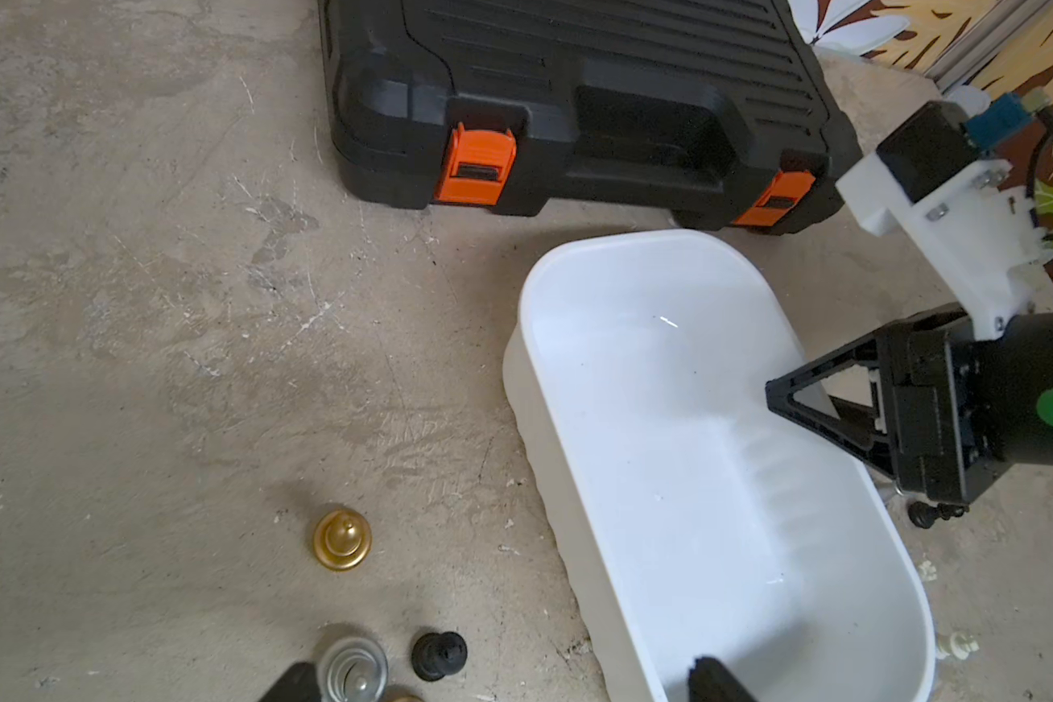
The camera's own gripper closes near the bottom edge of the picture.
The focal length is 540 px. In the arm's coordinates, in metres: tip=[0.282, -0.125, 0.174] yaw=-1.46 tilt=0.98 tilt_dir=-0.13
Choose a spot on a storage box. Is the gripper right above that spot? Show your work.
Storage box: at (563, 53)
Spot straight below the gripper: (389, 682)
Error right in the image ~ 0.058 m
Error up in the image ~ 0.301 m
Image right, in the arm's axes = (cos(yaw), sin(yaw)) = (cos(-1.46), sin(-1.46)) = (0.111, -0.994)
Image up, in the arm's axes = (-sin(yaw), cos(yaw)) = (0.994, 0.111)
Move = error right * image right + error up * image up = 0.058 * (0.111, -0.994) + 0.301 * (0.994, 0.111) = (0.306, -0.024) m
Goal = tip + move = (0.282, -0.125) + (0.306, -0.024) = (0.588, -0.149) m
Distance to move = sqrt(0.306**2 + (-0.024)**2) = 0.307 m
Lined up (within 0.02 m)? 0.307 >= 0.02, so no
